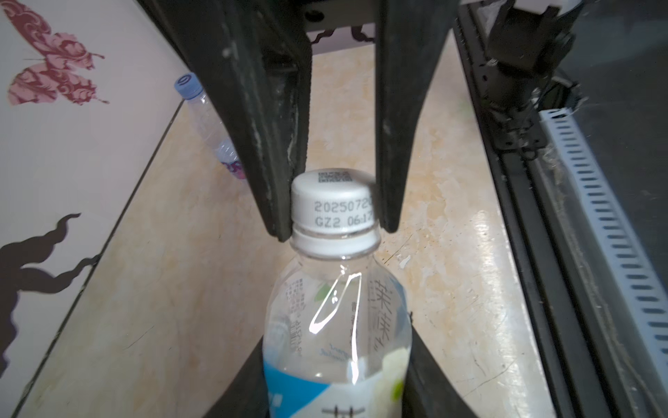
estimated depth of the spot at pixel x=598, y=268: 27.2 cm.
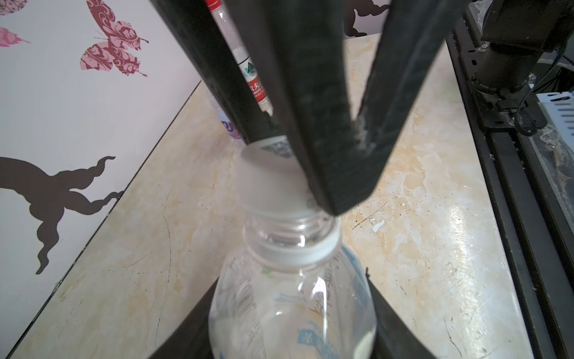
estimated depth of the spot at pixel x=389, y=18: 4.1 cm.
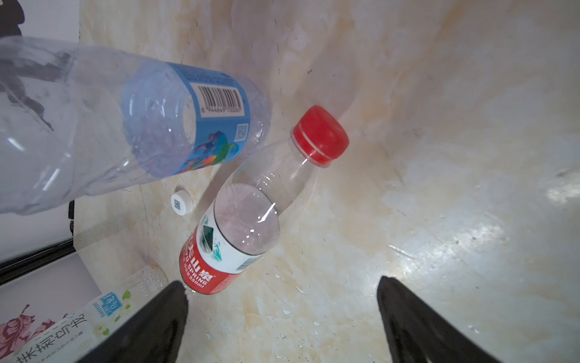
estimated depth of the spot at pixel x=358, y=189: 15.6 cm.
